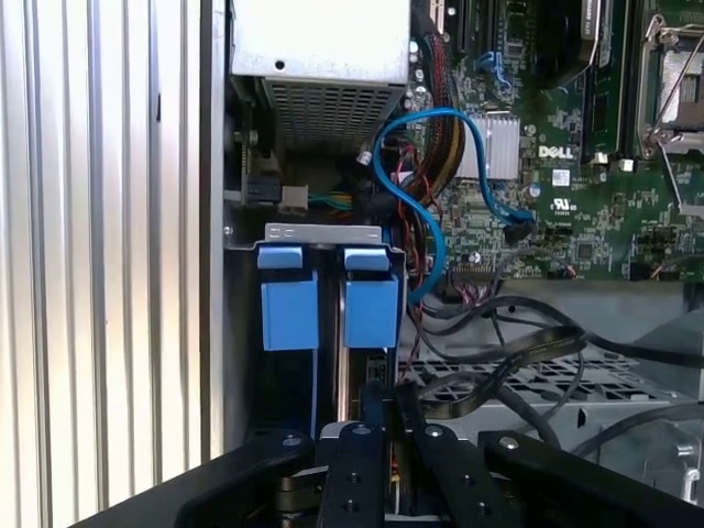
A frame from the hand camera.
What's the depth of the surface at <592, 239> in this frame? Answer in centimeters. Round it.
Around 32 cm
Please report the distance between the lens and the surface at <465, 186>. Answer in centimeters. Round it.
Around 31 cm
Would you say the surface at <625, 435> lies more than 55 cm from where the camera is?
Nope
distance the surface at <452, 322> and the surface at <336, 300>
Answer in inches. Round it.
Around 7 in
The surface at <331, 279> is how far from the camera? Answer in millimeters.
Around 177 mm
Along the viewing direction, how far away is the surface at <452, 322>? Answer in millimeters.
Around 322 mm
